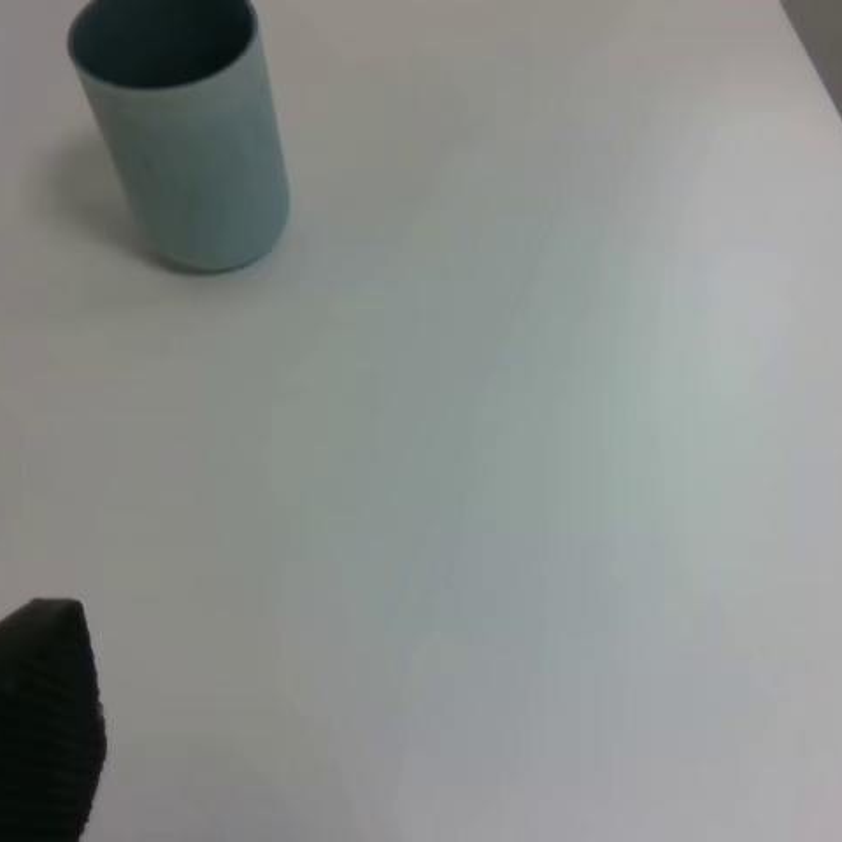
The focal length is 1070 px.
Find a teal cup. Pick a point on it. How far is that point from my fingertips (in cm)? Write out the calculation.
Where the fingertips would meet: pixel (522, 688), depth ≈ 12.0 cm
Teal cup: pixel (164, 121), depth ≈ 39.6 cm
Ahead = object depth - fingertip depth = 39.6 - 12.0 = 27.6 cm
Right of the fingertips ≈ -12.6 cm
Down from the fingertips ≈ -14.1 cm
Total distance = sqrt(ahead^2 + right^2 + down^2) = sqrt(27.6^2 + (-12.6)^2 + (-14.1)^2) = 33.5 cm
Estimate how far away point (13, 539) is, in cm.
38.6
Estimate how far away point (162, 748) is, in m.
0.342
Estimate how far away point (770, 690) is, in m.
0.366
